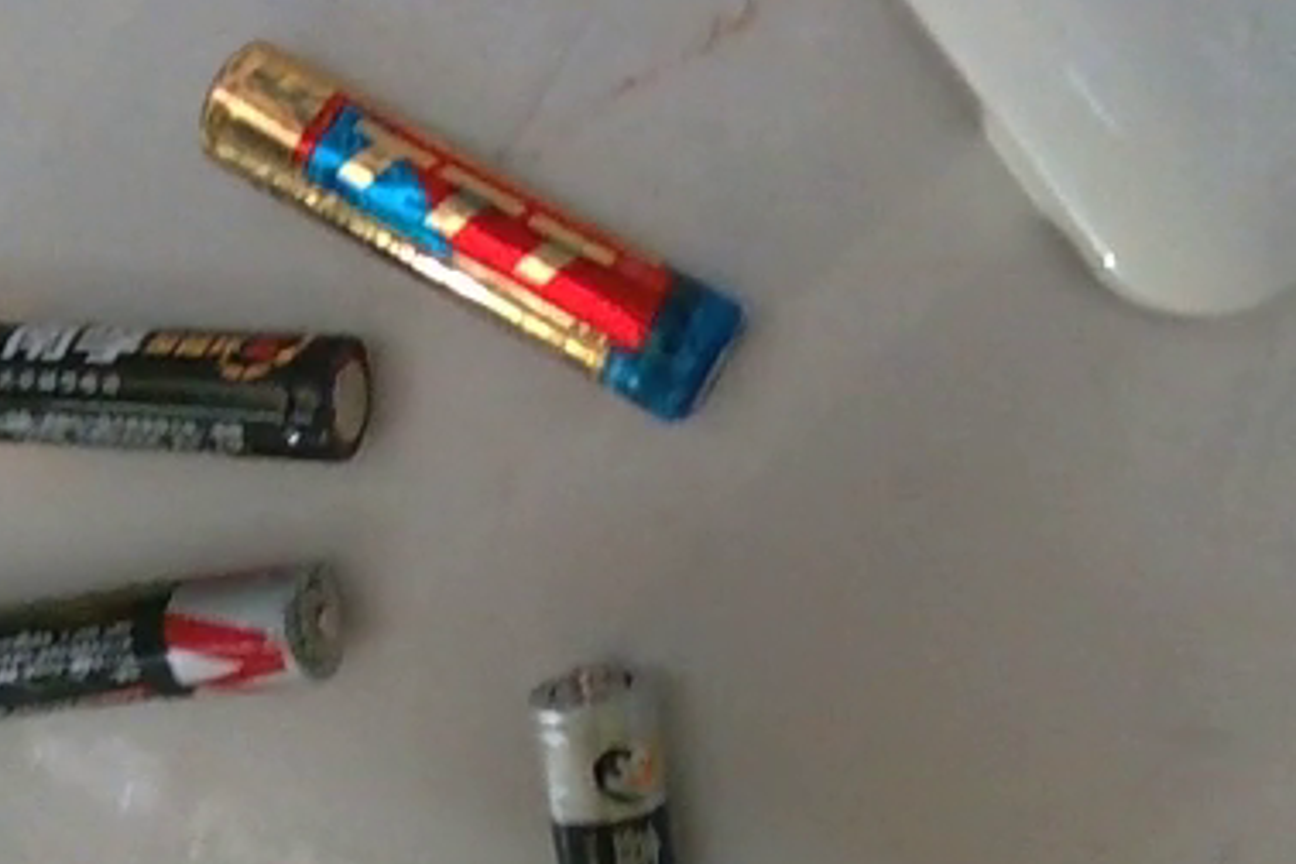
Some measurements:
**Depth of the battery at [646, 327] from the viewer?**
3.7 inches

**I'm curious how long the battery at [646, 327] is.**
1.7 inches

